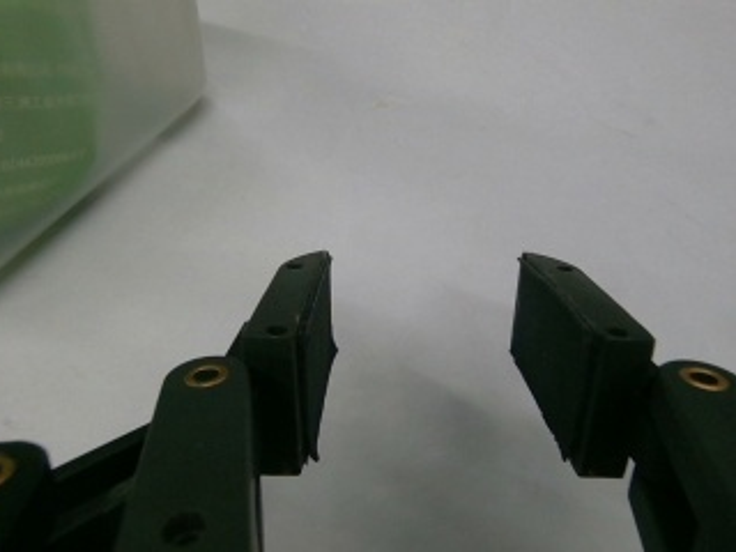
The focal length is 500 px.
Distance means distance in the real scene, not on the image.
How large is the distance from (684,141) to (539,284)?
0.466ft

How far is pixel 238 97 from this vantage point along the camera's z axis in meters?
0.197

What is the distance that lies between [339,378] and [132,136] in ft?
0.344

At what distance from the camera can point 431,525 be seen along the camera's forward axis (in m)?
0.103

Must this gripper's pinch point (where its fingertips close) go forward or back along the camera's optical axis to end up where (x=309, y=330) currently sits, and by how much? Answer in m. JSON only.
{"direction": "back", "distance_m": 0.036}

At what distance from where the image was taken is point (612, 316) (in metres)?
0.073

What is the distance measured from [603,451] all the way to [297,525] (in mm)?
63

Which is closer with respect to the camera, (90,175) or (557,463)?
(557,463)

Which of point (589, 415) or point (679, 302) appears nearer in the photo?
point (589, 415)

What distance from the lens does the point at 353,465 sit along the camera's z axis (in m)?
0.111

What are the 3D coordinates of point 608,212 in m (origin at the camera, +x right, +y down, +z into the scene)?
(0.078, -0.021, 0.160)

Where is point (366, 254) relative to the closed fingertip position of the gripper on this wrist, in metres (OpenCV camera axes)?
(-0.012, -0.013, 0.036)

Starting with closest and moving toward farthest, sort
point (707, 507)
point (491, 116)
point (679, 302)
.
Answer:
point (707, 507) → point (679, 302) → point (491, 116)

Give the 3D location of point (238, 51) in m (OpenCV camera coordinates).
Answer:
(-0.057, -0.098, 0.219)

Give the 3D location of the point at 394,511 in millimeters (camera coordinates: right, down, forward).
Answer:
(6, 50, 105)

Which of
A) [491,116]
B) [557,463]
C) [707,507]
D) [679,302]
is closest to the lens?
[707,507]

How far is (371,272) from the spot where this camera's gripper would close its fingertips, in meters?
0.034

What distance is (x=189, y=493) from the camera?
49 millimetres

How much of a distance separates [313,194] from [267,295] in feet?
0.282

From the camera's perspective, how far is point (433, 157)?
17.6 cm

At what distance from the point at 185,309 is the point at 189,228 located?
1.18 inches

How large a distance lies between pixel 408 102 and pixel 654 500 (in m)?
0.167

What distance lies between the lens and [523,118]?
0.628 feet

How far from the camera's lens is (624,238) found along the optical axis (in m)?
0.154

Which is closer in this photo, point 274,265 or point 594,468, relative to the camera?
point 594,468

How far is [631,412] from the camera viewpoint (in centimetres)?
7.1

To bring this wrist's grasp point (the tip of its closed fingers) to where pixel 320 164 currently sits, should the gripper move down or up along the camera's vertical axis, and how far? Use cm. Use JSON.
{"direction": "up", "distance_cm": 4.5}
